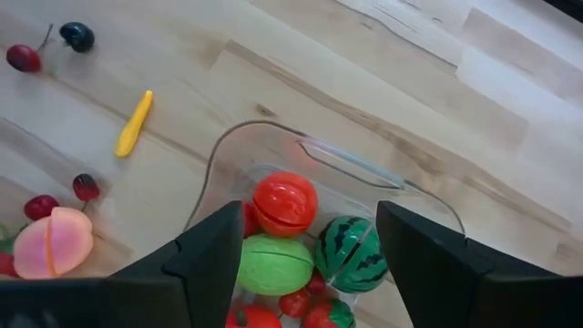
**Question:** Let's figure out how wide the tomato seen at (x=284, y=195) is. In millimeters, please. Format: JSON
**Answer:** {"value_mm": 53}

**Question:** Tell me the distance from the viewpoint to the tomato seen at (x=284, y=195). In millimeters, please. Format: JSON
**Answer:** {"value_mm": 237}

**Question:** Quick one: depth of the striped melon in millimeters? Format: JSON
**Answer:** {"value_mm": 222}

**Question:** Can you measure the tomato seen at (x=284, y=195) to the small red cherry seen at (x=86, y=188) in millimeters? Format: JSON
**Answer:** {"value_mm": 174}

